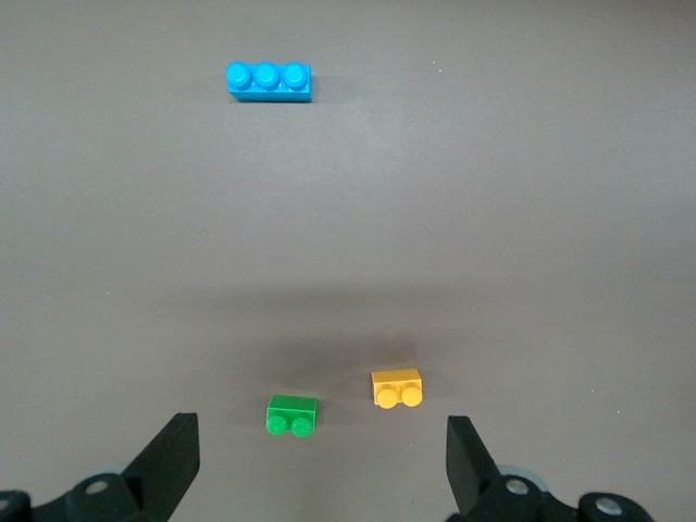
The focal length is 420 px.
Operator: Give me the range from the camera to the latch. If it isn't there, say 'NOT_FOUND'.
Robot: NOT_FOUND
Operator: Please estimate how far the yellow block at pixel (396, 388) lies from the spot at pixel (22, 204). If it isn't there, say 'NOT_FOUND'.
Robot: The yellow block at pixel (396, 388) and the spot at pixel (22, 204) are 53.2 cm apart.
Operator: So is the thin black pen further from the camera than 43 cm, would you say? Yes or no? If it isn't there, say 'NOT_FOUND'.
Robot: NOT_FOUND
